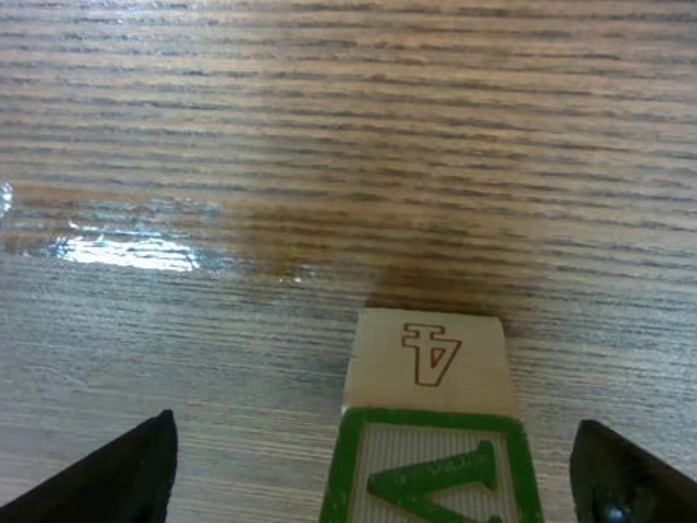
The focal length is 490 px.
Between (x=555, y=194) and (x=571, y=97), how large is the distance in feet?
0.058

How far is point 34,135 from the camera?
4.00 inches

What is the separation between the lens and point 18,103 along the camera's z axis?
0.323 feet

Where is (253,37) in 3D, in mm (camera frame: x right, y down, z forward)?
(-16, -39, 85)

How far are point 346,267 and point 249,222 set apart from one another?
0.073ft

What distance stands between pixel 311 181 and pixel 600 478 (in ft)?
0.243

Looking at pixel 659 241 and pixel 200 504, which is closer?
pixel 659 241

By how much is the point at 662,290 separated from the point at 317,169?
0.074m

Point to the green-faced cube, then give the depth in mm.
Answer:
(432, 484), 69 mm

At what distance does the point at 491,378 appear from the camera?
0.288ft

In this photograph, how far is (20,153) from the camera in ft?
0.341

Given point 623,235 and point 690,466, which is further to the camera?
point 690,466

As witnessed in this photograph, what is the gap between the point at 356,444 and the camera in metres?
0.075

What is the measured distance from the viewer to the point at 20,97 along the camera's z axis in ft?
0.321

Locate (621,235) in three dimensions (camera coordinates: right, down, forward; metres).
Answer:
(0.053, -0.005, 0.092)

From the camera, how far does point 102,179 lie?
0.341 feet

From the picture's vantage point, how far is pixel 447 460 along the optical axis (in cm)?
7.2

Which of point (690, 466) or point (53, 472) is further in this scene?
point (53, 472)
